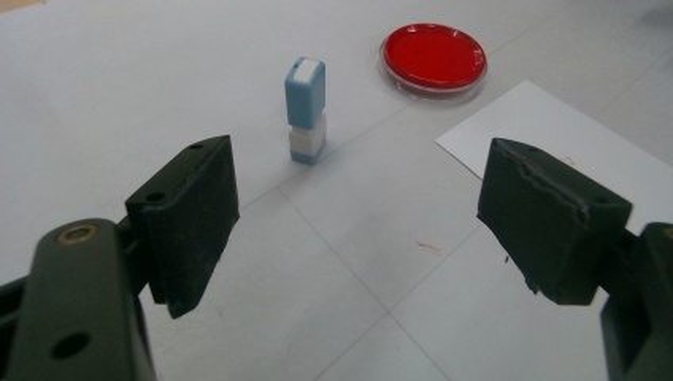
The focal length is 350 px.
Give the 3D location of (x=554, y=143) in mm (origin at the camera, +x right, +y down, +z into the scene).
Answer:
(145, -31, 227)

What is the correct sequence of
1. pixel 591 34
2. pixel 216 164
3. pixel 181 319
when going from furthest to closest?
1. pixel 591 34
2. pixel 181 319
3. pixel 216 164

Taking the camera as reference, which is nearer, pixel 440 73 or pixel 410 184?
pixel 410 184

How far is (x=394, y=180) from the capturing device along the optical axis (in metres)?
0.205

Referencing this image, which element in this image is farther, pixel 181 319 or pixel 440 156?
pixel 440 156

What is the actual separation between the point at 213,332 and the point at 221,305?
0.012 m

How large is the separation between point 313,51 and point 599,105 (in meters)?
0.218

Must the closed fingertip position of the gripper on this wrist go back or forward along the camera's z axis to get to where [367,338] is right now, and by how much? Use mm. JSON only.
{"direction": "forward", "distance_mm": 47}

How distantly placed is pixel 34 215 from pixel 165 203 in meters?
0.168

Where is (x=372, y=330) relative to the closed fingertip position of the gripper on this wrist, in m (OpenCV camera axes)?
(0.011, 0.069, 0.049)

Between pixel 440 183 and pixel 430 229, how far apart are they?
0.033 m

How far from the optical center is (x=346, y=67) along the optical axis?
0.265 m

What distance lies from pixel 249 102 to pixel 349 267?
0.449 feet

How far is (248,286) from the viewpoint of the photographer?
0.166 m

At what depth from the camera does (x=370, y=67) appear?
0.872 ft

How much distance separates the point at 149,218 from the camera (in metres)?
0.071

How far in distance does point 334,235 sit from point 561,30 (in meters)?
0.288

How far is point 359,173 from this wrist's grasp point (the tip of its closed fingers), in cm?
10.0

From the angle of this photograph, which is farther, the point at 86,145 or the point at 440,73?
the point at 440,73

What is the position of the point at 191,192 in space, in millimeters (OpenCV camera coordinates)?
(-34, 1, 81)

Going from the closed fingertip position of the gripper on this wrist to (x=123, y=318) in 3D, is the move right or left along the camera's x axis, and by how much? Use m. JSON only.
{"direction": "left", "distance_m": 0.036}

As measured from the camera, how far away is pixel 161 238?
0.240 ft

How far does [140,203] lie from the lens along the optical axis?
7.2 centimetres

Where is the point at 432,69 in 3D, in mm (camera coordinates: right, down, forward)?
(69, -87, 247)

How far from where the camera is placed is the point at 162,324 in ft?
0.506

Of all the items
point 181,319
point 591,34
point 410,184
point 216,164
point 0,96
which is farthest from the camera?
point 591,34

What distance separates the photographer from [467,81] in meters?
0.237
